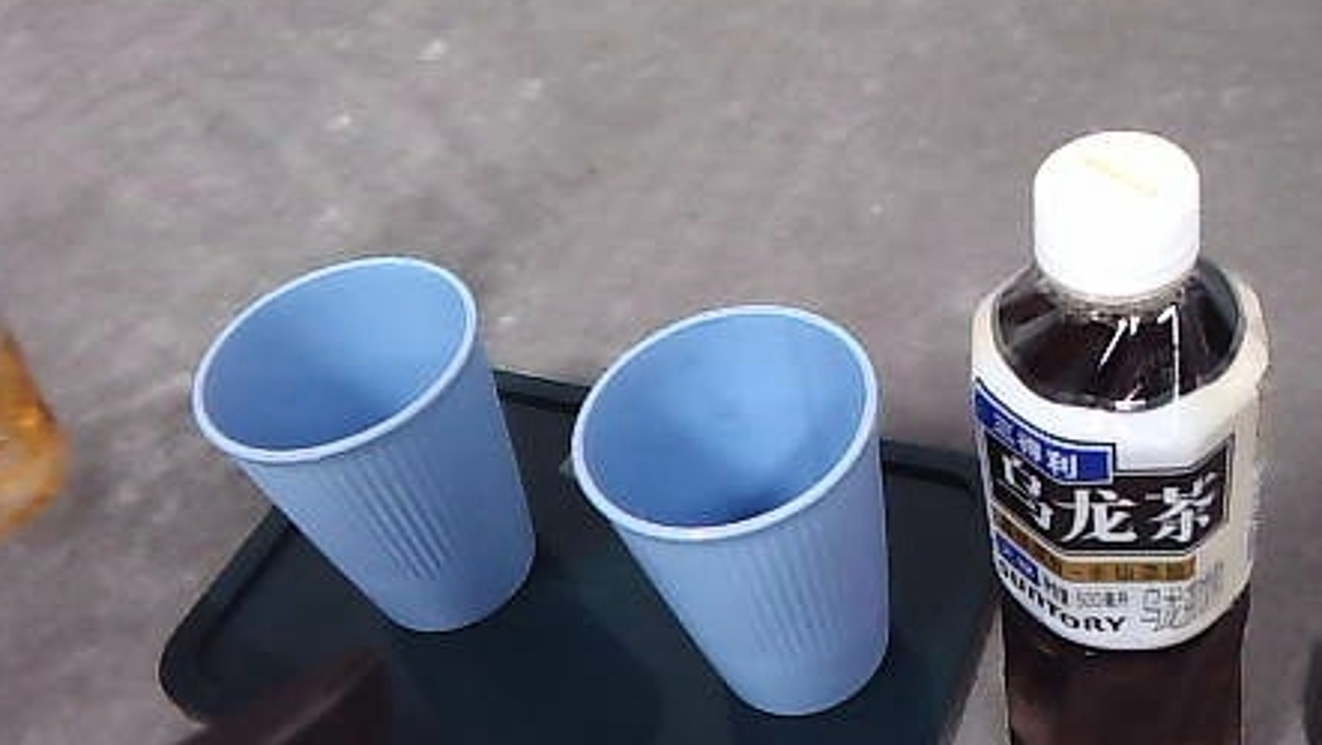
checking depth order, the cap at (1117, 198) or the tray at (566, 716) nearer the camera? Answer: The cap
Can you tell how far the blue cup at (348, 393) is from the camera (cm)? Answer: Around 43.9 cm
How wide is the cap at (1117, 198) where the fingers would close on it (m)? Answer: Around 0.030 m
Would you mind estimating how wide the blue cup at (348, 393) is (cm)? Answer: Around 7.5 cm
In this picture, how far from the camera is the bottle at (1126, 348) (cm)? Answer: Around 25.8 cm
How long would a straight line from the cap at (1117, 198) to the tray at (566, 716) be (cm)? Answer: Around 26.3 cm
